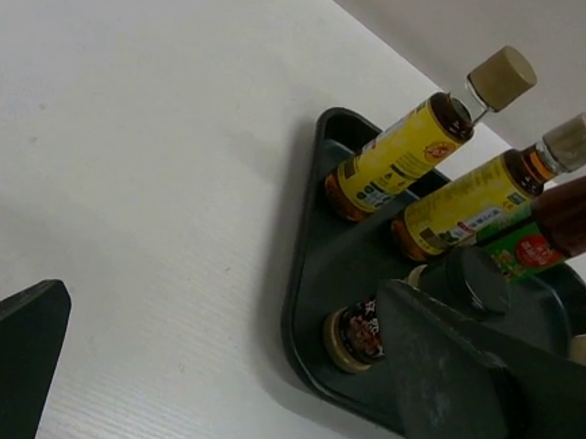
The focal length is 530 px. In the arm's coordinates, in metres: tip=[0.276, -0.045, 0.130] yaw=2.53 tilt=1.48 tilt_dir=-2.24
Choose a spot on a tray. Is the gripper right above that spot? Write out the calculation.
Tray: pixel (342, 260)
Going straight down, the gripper lands at: (78, 399)
Offset right in the picture ≈ 0.166 m
Offset up in the picture ≈ 0.122 m
Picture right, in the arm's axes = (cos(yaw), sin(yaw)) = (cos(2.53), sin(2.53)) = (-0.819, 0.574)
Picture up, in the arm's axes = (-sin(yaw), cos(yaw)) = (-0.574, -0.819)
Move = offset right · picture right + offset up · picture up = 0.166 · (-0.819, 0.574) + 0.122 · (-0.574, -0.819) = (-0.206, -0.005) m
New position = tip + move = (0.276, -0.045) + (-0.206, -0.005) = (0.070, -0.050) m
Length of the move = √((-0.206)² + (-0.005)²) = 0.206 m
Lined up (within 0.02 m)? 0.206 ≥ 0.02, so no
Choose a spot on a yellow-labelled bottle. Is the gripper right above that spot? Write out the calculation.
Yellow-labelled bottle: pixel (407, 151)
Going straight down, the gripper lands at: (78, 399)
Offset right in the picture ≈ 0.160 m
Offset up in the picture ≈ 0.162 m
Picture right, in the arm's axes = (cos(yaw), sin(yaw)) = (cos(2.53), sin(2.53)) = (-0.819, 0.574)
Picture up, in the arm's axes = (-sin(yaw), cos(yaw)) = (-0.574, -0.819)
Move = offset right · picture right + offset up · picture up = 0.160 · (-0.819, 0.574) + 0.162 · (-0.574, -0.819) = (-0.224, -0.041) m
New position = tip + move = (0.276, -0.045) + (-0.224, -0.041) = (0.052, -0.086) m
Length of the move = √((-0.224)² + (-0.041)²) = 0.228 m
Lined up (within 0.02 m)? 0.228 ≥ 0.02, so no
